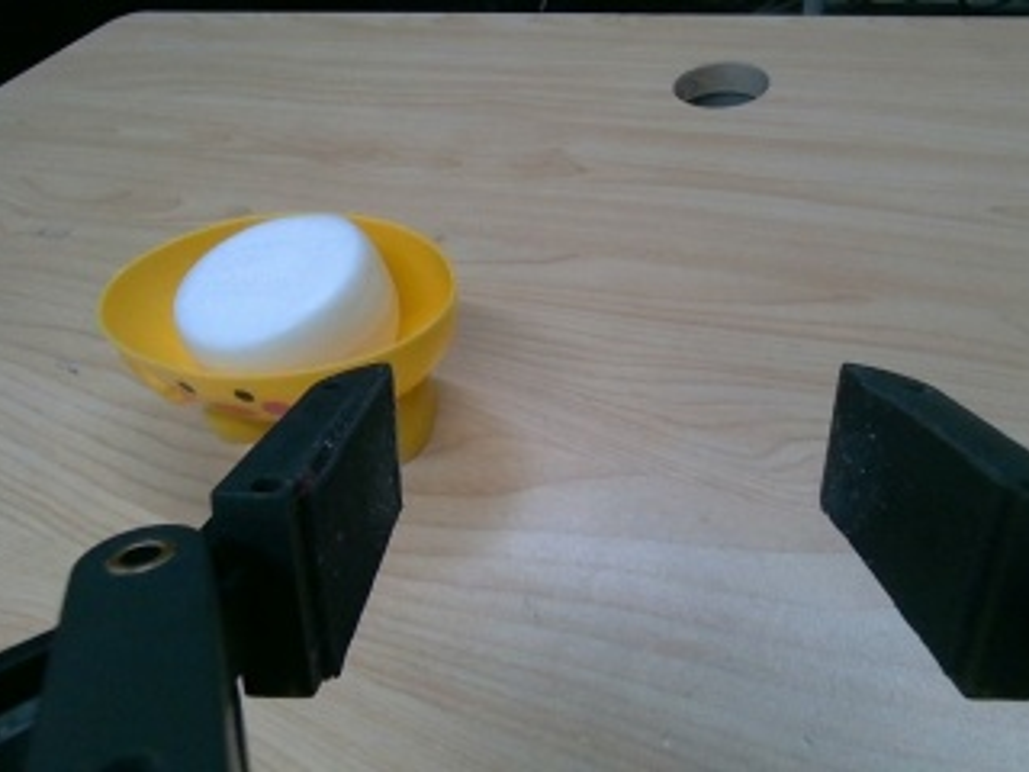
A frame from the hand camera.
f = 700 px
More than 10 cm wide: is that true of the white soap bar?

no

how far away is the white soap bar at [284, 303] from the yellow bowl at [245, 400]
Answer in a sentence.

The white soap bar at [284, 303] lies at a distance from the yellow bowl at [245, 400] of about 3.1 cm.

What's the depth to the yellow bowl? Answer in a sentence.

The z-distance from the camera to the yellow bowl is 20.4 cm.

